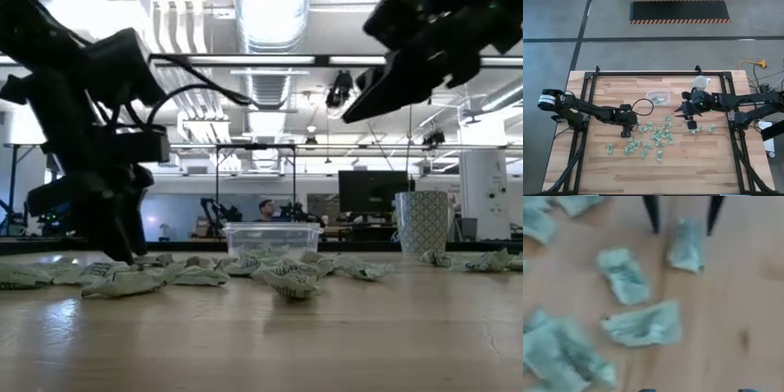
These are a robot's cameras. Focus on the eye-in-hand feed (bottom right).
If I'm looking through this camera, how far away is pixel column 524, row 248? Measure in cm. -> about 34.2 centimeters
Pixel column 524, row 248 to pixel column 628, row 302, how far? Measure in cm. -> about 9.5 centimeters
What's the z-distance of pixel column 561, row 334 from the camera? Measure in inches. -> about 11.3 inches
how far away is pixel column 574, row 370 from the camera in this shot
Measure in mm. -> about 271 millimeters
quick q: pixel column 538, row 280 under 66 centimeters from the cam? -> yes
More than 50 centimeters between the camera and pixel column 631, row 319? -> no
